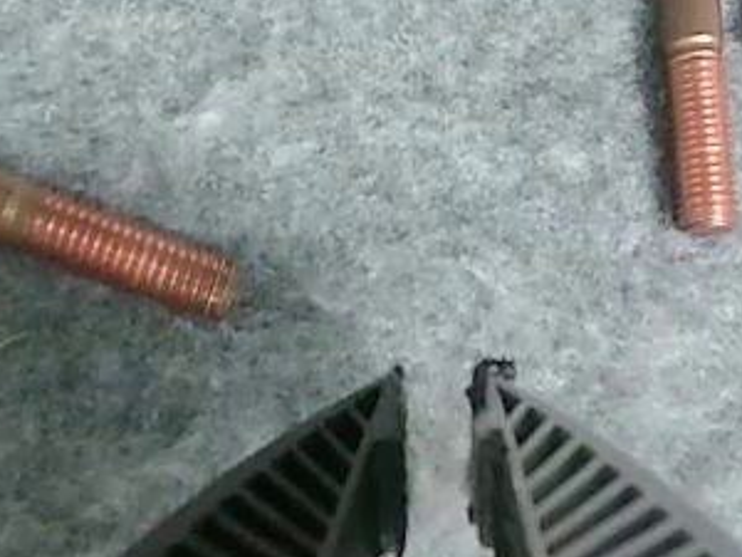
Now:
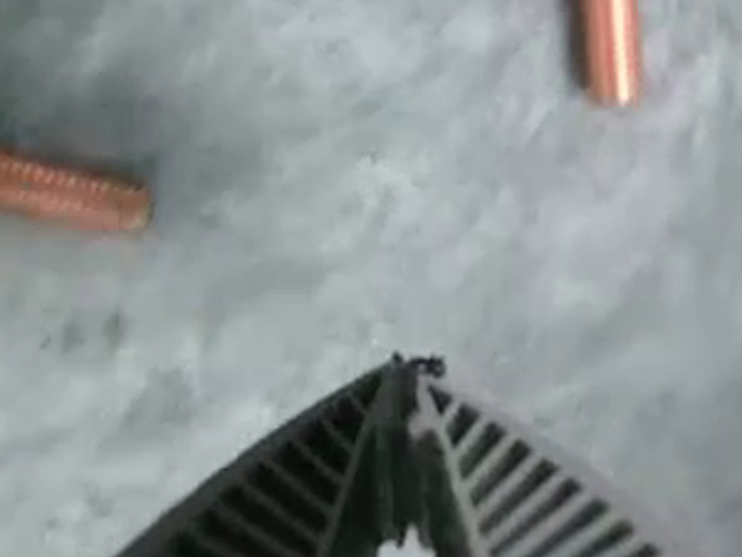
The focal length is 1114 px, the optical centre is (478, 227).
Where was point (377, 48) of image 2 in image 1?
[475, 159]
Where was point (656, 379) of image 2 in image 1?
out of view
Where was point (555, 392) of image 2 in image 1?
hidden
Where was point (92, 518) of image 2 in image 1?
out of view
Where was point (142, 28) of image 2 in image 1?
[244, 114]
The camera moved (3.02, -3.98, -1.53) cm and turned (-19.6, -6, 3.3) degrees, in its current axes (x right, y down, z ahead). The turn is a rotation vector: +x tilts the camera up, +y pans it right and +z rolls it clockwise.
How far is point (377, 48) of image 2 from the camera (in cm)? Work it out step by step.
Same point in image 1: (475, 159)
Lens distortion: small
Without the rotation = (475, 159) rotated by (19.6, 6, -3.3) degrees = (582, -253)
Disparity in y = -253 − 48 = -301 px
Pixels from centre = -253 − 227 = -480 px
Depth = (focal length × move down − pixels from centre × move ahead) / disparity = (1114 × (-3.98) − (-480) × (-1.53)) / (-301) = (-4433.72 − 734.4) / (-301) = -5168.12 / (-301) = 17.2 cm
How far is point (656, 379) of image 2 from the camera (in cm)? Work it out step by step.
Same point in image 1: out of view, so can't triangulate
Estimated depth ≈ 18.0 cm
